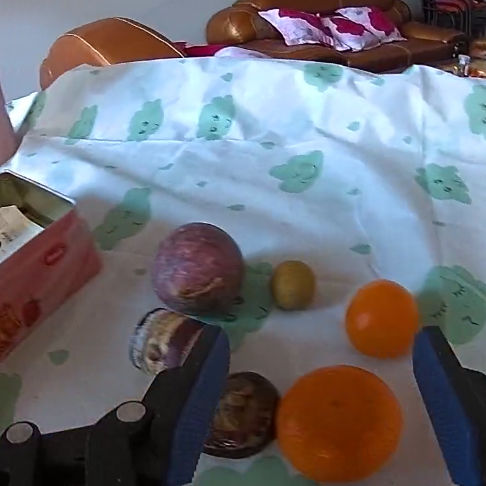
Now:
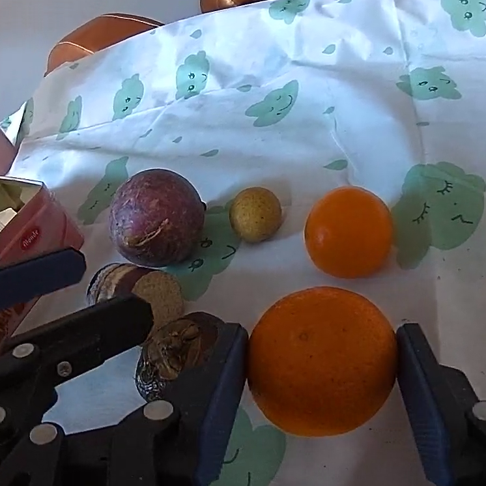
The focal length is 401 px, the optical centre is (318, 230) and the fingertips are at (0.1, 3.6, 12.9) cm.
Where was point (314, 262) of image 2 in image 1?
[351, 342]
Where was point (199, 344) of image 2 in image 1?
[255, 402]
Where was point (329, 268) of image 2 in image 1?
[364, 350]
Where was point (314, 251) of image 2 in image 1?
[352, 333]
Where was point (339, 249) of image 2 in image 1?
[376, 336]
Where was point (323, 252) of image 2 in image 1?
[361, 336]
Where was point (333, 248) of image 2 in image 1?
[371, 334]
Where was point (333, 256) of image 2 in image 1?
[370, 341]
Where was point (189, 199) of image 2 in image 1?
[239, 261]
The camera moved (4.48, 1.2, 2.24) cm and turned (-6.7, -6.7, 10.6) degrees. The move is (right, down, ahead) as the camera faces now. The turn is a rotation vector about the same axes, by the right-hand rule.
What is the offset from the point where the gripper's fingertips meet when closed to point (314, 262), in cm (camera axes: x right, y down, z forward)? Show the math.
Same point in image 1: (351, 342)
Lens distortion: small
Without the rotation = (351, 342) rotated by (6.7, 6.7, -10.6) degrees = (413, 283)
Parallax in x = 413 - 314 = 99 px
Pixels from centre = 413 - 318 = 95 px
Depth = (focal length * move right - pixels from centre * move ahead) / parallax = (401 * 4.48 - 95 * 2.24) / 99 = (1796.48 - 212.8) / 99 = 1583.68 / 99 = 16.0 cm
Right of the camera = (x - centre x) * depth / focal length = (314 - 318) * 16.0 / 401 = -0.2 cm
Down from the camera = (y - centre y) * depth / focal length = (262 - 230) * 16.0 / 401 = 1.3 cm
From the fingertips = (right, down, depth) - fingertips = (-0.2, 1.3, 16.0) - (0.1, 3.6, 12.9) = (-0.3, -2.3, 3.1) cm
Between the fingers? no
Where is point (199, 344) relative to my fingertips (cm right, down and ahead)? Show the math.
Same point in image 1: (255, 402)
Lens distortion: large, but it has little effect on this depth
Without the rotation = (255, 402) rotated by (6.7, 6.7, -10.6) degrees = (331, 352)
Parallax in x = 331 - 199 = 132 px
Pixels from centre = 331 - 318 = 13 px
Depth = (focal length * move right - pixels from centre * move ahead) / parallax = (401 * 4.48 - 13 * 2.24) / 132 = (1796.48 - 29.12) / 132 = 1767.36 / 132 = 13.4 cm
Right of the camera ≈ -4.2 cm
Down from the camera ≈ 4.0 cm
From the fingertips = (right, down, depth) - fingertips = (-4.2, 4.0, 13.4) - (0.1, 3.6, 12.9) = (-4.3, 0.4, 0.5) cm
Between the fingers? maybe
